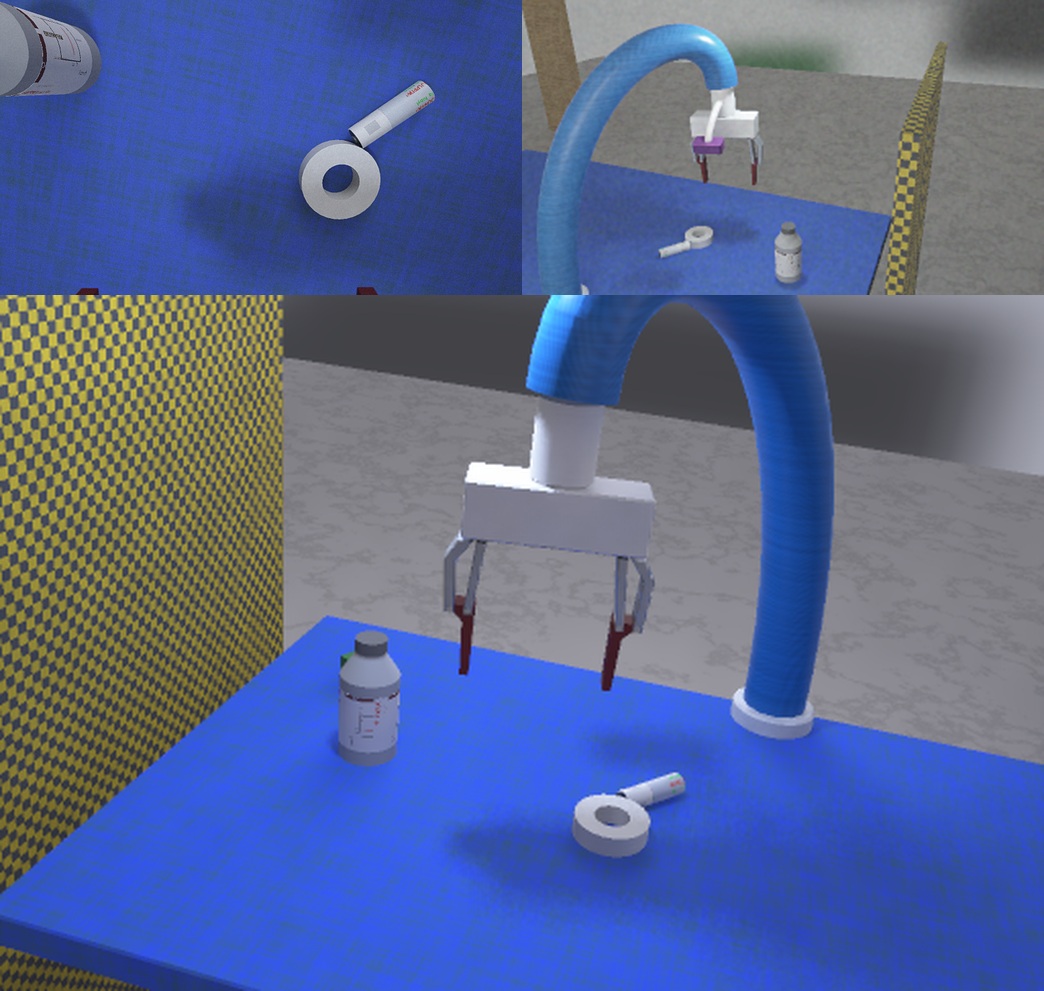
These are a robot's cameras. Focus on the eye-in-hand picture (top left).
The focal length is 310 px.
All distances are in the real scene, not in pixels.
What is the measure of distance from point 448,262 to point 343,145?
16.6 centimetres

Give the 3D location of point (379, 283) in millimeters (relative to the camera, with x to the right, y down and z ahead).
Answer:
(117, 134, 305)

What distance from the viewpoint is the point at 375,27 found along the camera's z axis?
0.259 m

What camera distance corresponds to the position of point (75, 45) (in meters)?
0.227

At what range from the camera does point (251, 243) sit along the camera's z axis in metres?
0.296

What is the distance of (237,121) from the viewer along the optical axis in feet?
0.897

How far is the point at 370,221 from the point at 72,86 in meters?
0.281

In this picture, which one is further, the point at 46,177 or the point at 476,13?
the point at 46,177

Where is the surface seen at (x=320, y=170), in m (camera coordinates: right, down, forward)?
(0.050, 0.020, 0.263)

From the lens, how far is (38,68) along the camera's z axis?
0.191 m

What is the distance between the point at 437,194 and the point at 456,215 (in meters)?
0.030

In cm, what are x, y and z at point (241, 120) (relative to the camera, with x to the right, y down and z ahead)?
(-1.7, -2.3, 27.3)

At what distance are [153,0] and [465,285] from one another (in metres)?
0.391

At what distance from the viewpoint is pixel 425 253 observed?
299 millimetres

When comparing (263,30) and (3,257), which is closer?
(263,30)

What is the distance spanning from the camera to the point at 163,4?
0.834ft

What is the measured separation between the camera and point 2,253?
29.6 centimetres

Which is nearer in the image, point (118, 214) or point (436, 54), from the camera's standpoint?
point (436, 54)

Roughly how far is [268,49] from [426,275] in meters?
0.264

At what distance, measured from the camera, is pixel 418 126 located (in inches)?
10.84

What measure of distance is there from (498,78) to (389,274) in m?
0.204
